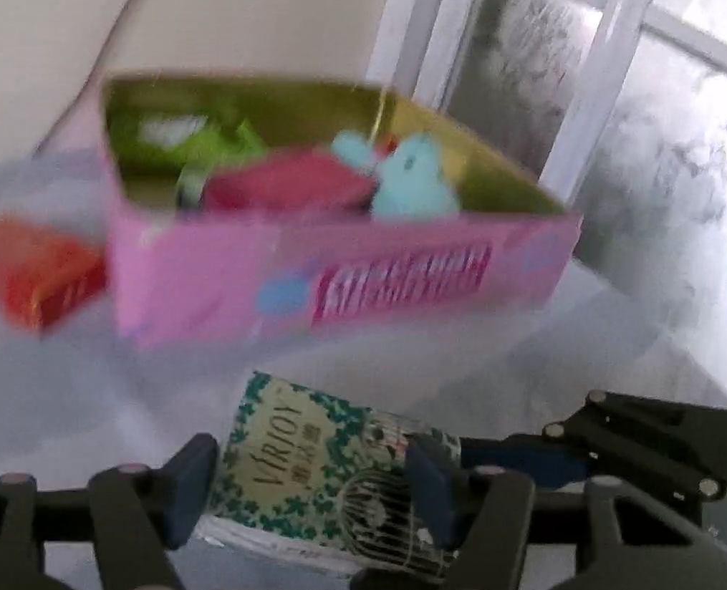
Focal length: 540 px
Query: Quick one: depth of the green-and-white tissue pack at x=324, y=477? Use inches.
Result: The camera is 5.2 inches from the green-and-white tissue pack at x=324, y=477.
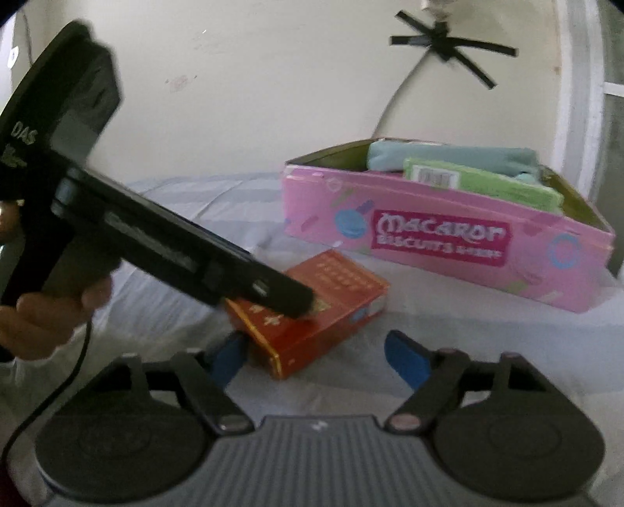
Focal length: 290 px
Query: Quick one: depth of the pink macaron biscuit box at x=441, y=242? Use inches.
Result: The camera is 8.3 inches from the pink macaron biscuit box at x=441, y=242.
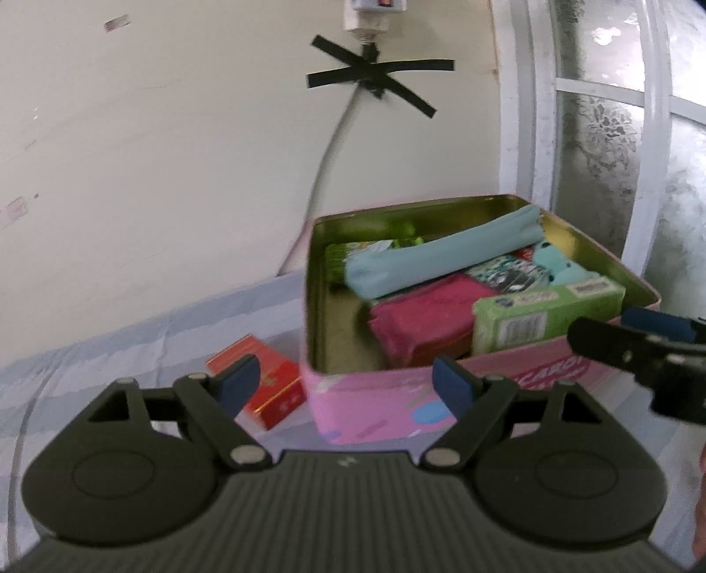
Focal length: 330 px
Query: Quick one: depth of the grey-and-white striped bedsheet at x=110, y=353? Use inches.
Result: The camera is 12.7 inches from the grey-and-white striped bedsheet at x=110, y=353.
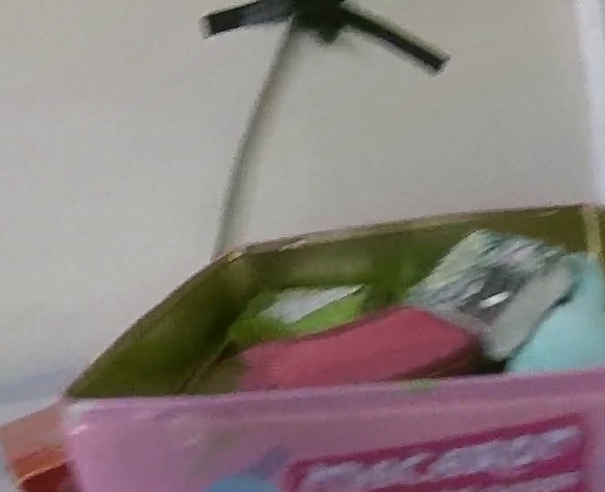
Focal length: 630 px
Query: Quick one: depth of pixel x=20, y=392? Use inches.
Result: The camera is 18.1 inches from pixel x=20, y=392.
